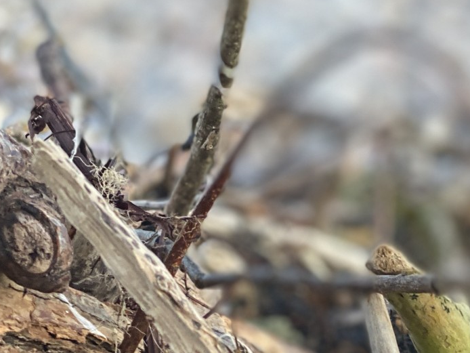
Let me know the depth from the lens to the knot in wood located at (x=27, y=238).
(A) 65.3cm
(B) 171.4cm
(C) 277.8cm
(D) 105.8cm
A
